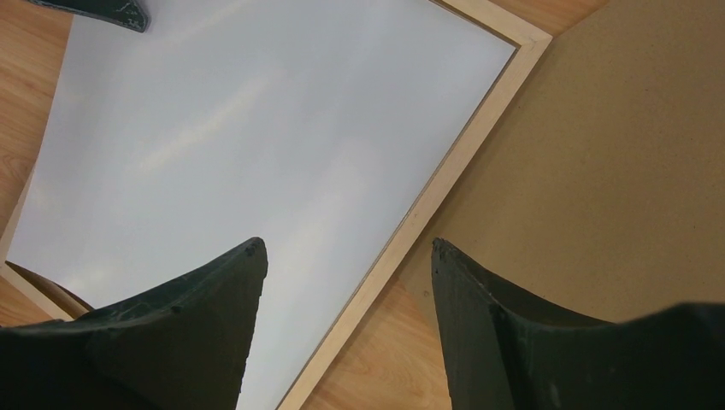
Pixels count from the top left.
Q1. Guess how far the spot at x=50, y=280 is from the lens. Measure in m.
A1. ~0.374 m

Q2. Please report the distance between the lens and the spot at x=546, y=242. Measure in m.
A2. ~0.279 m

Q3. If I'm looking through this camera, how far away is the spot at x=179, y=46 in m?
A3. ~0.337 m

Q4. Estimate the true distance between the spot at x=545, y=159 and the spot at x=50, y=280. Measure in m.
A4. ~0.482 m

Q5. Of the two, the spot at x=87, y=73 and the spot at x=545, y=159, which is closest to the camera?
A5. The spot at x=545, y=159

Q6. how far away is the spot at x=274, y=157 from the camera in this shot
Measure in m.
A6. ~0.325 m

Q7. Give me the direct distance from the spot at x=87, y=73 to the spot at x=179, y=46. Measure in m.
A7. ~0.104 m

